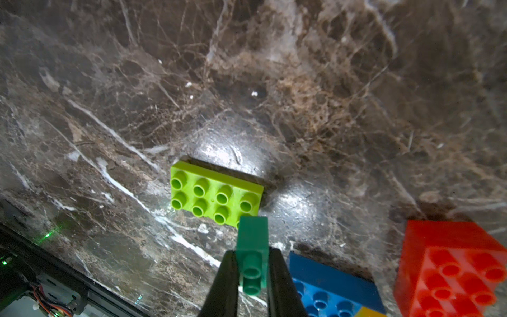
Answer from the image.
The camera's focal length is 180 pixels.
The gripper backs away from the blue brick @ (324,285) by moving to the left.
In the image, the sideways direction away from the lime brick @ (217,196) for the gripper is right.
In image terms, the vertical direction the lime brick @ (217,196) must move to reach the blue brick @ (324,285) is down.
